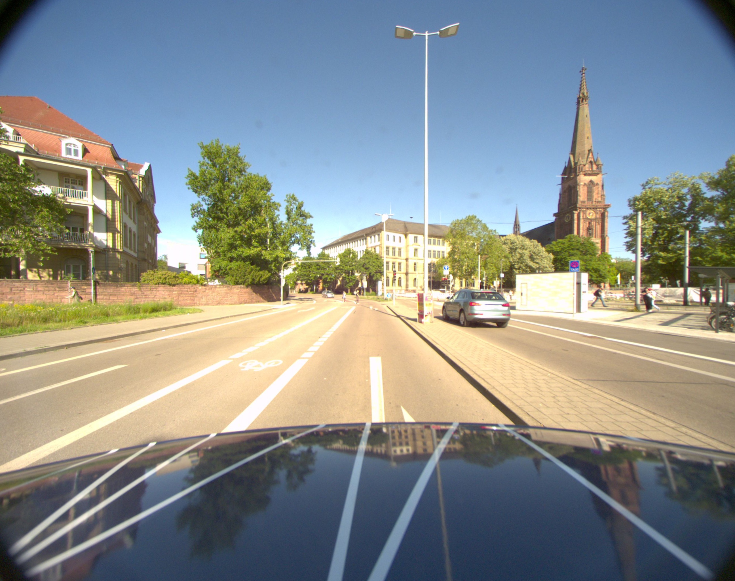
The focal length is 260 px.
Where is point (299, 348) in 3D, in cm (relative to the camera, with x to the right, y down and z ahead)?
(-207, 166, 775)

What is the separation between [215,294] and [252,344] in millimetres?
22621

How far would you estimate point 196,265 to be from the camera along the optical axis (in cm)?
7727

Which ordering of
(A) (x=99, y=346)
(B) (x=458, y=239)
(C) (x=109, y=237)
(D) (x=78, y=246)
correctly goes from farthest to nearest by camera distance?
1. (B) (x=458, y=239)
2. (C) (x=109, y=237)
3. (D) (x=78, y=246)
4. (A) (x=99, y=346)

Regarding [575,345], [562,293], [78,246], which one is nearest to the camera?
[575,345]

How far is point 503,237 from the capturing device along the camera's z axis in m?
68.1

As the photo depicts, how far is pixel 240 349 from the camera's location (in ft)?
25.9

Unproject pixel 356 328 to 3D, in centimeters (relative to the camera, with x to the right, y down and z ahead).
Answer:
(-56, 157, 1164)

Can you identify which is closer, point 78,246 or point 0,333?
point 0,333

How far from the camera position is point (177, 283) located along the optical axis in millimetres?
24368

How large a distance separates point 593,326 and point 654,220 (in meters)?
48.4

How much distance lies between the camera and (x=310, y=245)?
36238 millimetres

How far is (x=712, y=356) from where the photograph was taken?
6763mm

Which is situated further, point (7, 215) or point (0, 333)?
point (7, 215)

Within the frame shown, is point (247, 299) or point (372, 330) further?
point (247, 299)

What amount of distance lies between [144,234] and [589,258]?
10394cm

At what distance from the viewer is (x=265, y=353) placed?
7323 millimetres

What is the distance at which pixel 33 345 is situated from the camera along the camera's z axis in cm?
835

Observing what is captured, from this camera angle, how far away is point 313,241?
3505cm

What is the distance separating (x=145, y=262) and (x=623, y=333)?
54.2 metres

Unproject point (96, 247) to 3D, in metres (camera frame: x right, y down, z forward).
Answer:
(-28.61, -4.76, 27.09)

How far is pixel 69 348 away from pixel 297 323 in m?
8.10

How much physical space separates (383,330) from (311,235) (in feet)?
88.3
